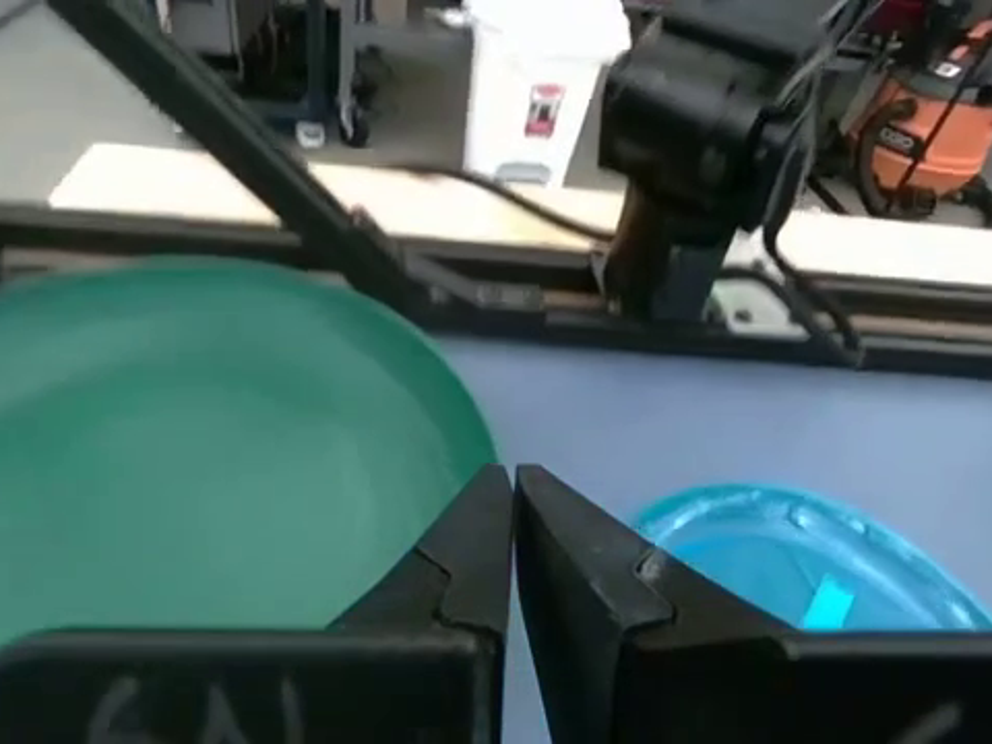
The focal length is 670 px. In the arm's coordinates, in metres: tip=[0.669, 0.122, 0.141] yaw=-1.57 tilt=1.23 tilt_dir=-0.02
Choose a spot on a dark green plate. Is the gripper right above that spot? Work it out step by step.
Dark green plate: at (133, 476)
Where the gripper would land: below the image
Offset right in the image ≈ -0.130 m
Offset up in the image ≈ 0.109 m
Image right, in the arm's axes = (cos(yaw), sin(yaw)) = (cos(-1.57), sin(-1.57)) = (0.001, -1.000)
Image up, in the arm's axes = (-sin(yaw), cos(yaw)) = (1.000, 0.001)
Move = offset right * image right + offset up * image up = -0.130 * (0.001, -1.000) + 0.109 * (1.000, 0.001) = (0.109, 0.130) m
Goal = tip + move = (0.669, 0.122) + (0.109, 0.130) = (0.778, 0.252) m
Length of the move = sqrt(0.109^2 + 0.130^2) = 0.170 m
Lined up (within 0.02 m)? 0.170 >= 0.02, so no
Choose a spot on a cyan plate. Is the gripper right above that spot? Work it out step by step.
Cyan plate: at (815, 569)
Where the gripper would land: below the image
Offset right in the image ≈ 0.145 m
Offset up in the image ≈ 0.083 m
Image right, in the arm's axes = (cos(yaw), sin(yaw)) = (cos(-1.57), sin(-1.57)) = (0.001, -1.000)
Image up, in the arm's axes = (-sin(yaw), cos(yaw)) = (1.000, 0.001)
Move = offset right * image right + offset up * image up = 0.145 * (0.001, -1.000) + 0.083 * (1.000, 0.001) = (0.083, -0.145) m
Goal = tip + move = (0.669, 0.122) + (0.083, -0.145) = (0.752, -0.023) m
Length of the move = sqrt(0.083^2 + (-0.145)^2) = 0.167 m
Lined up (within 0.02 m)? 0.167 >= 0.02, so no
